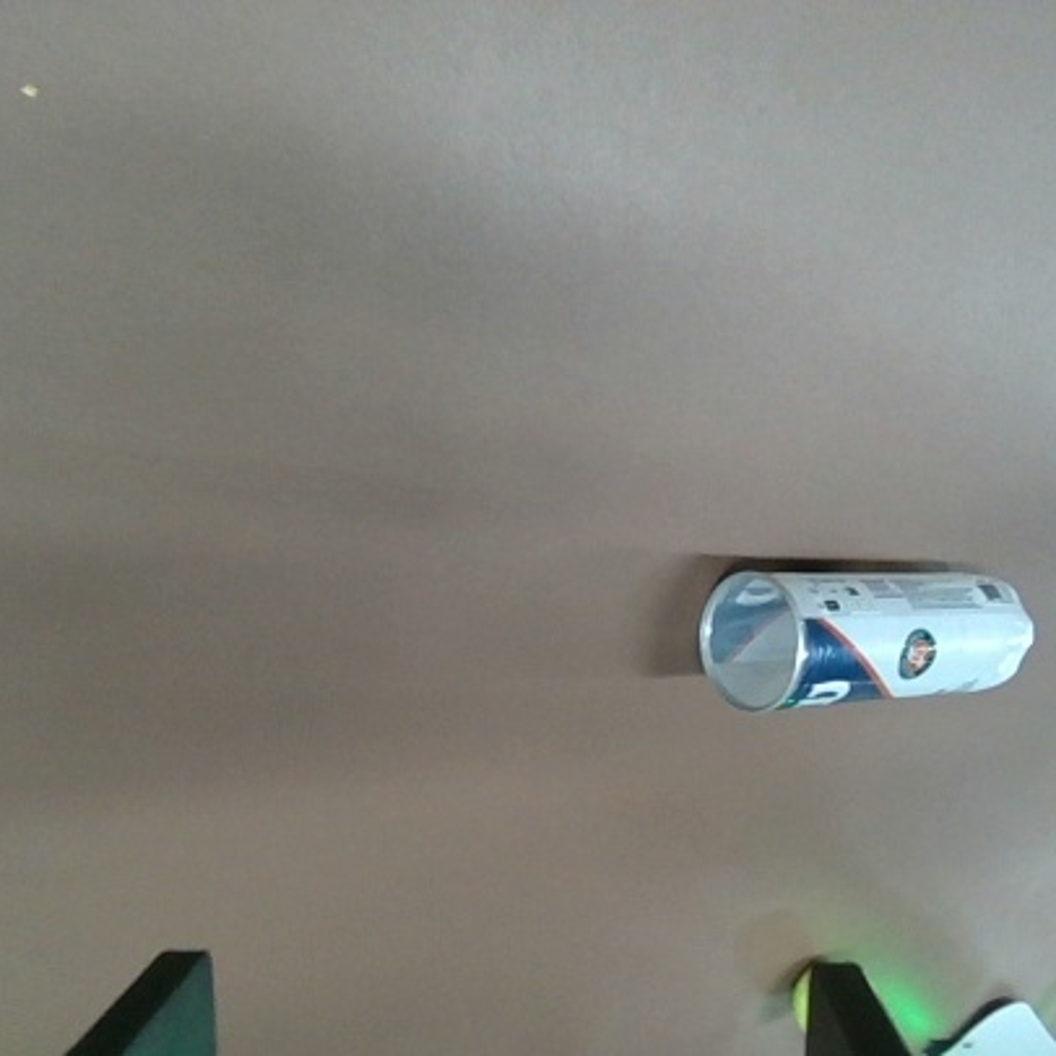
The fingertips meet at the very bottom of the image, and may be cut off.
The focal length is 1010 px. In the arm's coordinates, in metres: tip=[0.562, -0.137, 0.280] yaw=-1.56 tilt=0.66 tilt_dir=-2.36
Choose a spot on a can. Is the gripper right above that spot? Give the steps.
Can: at (867, 641)
Going straight down, the gripper lands at: (181, 465)
Error right in the picture ≈ 0.309 m
Error up in the picture ≈ -0.143 m
Picture right, in the arm's axes = (cos(yaw), sin(yaw)) = (cos(-1.56), sin(-1.56)) = (0.011, -1.000)
Picture up, in the arm's axes = (-sin(yaw), cos(yaw)) = (1.000, 0.011)
Move = error right × picture right + error up × picture up = 0.309 × (0.011, -1.000) + (-0.143) × (1.000, 0.011) = (-0.140, -0.311) m
Target = tip + move = (0.562, -0.137) + (-0.140, -0.311) = (0.422, -0.448) m
Distance to move = √((-0.140)² + (-0.311)²) = 0.341 m
Lined up (within 0.02 m)? 0.341 ≥ 0.02, so no
